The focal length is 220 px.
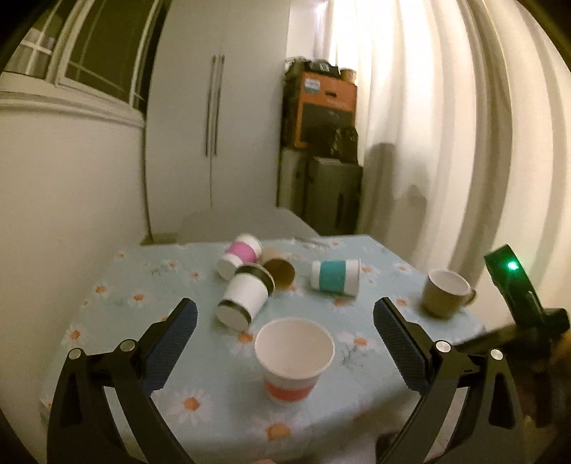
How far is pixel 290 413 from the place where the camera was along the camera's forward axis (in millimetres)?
191

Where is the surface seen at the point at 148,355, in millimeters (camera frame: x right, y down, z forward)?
(-51, 43, 61)

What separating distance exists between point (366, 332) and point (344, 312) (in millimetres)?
59

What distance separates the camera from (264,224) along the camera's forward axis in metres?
0.878

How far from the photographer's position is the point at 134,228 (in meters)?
1.226

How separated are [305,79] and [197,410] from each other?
1.582m

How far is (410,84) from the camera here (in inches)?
30.92

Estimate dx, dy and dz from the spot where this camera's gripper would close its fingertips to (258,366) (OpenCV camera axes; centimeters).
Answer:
(-3.8, 13.2, 12.4)

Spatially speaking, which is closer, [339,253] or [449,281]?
[449,281]

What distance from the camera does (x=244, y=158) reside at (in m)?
1.518

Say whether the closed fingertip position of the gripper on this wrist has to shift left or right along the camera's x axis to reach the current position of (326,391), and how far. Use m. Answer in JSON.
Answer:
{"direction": "right", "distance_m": 0.048}

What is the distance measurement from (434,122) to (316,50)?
1.356 m

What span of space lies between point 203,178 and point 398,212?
4.276 feet

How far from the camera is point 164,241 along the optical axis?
1.551 metres

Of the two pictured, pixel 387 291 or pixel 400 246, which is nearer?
pixel 387 291

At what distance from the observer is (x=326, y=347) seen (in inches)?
7.53

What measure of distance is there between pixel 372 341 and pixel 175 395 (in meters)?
0.291

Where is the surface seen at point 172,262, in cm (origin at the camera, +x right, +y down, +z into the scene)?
(-27.5, 5.5, 47.7)

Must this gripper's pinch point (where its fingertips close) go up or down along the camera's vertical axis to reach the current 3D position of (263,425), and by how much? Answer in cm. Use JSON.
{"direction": "down", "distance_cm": 16.7}

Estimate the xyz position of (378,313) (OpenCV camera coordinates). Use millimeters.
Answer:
(48, 39, 104)

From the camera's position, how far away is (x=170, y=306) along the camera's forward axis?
0.339 m

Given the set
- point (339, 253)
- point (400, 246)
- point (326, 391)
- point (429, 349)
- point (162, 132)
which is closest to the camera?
point (429, 349)

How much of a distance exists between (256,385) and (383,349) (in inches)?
7.57

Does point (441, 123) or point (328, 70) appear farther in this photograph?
point (328, 70)

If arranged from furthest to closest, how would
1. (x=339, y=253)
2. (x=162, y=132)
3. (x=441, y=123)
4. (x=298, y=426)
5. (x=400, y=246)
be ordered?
1. (x=162, y=132)
2. (x=400, y=246)
3. (x=441, y=123)
4. (x=339, y=253)
5. (x=298, y=426)

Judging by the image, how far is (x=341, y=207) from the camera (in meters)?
1.300

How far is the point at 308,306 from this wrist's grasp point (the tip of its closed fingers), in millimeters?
269
